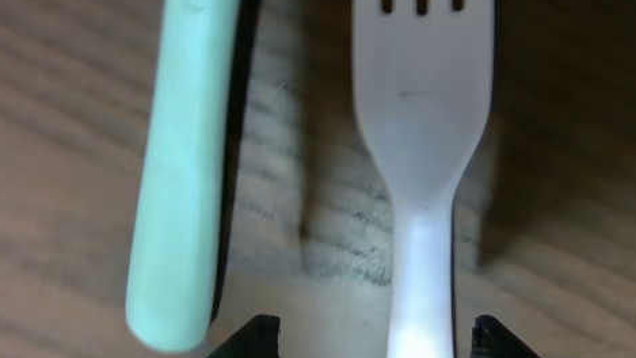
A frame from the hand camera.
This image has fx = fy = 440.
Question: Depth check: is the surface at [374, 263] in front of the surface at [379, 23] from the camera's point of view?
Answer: no

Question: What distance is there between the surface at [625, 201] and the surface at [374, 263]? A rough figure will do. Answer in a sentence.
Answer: distance from the surface at [625, 201] to the surface at [374, 263] is roughly 2 in

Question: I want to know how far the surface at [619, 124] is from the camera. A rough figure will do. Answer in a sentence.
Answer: Measured from the camera, the surface at [619, 124] is 3 in away.

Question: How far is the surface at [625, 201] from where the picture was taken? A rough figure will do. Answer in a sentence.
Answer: The distance between the lens and the surface at [625, 201] is 3 in.

